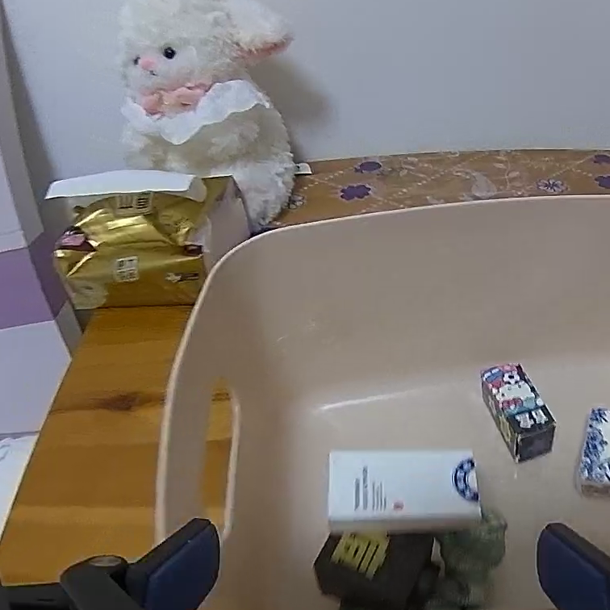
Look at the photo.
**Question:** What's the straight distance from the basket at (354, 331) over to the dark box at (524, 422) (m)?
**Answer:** 0.104

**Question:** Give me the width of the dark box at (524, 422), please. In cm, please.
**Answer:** 2.7

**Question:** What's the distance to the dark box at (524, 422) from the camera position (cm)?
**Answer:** 30.5

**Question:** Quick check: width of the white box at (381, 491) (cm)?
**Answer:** 3.2

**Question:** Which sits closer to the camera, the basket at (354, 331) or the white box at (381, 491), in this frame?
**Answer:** white box

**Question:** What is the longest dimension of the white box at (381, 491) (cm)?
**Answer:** 5.8

